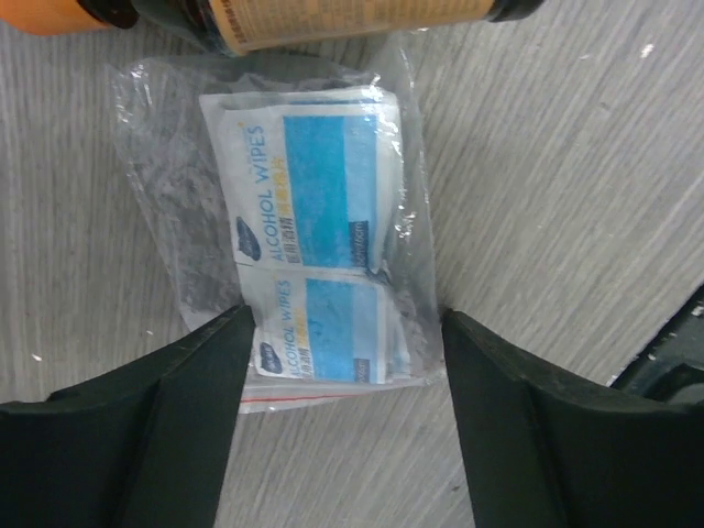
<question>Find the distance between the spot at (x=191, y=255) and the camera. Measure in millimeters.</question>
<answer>Around 137 millimeters.</answer>
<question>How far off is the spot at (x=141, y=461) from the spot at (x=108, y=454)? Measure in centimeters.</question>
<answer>Around 0.9 centimeters.</answer>
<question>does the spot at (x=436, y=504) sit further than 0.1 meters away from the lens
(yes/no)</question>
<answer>Yes.</answer>
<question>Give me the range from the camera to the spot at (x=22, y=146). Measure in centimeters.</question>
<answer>Around 11.8 centimeters.</answer>
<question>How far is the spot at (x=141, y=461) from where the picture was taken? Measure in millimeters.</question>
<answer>Around 69 millimeters.</answer>
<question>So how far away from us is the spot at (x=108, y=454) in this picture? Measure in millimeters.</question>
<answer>Around 61 millimeters.</answer>
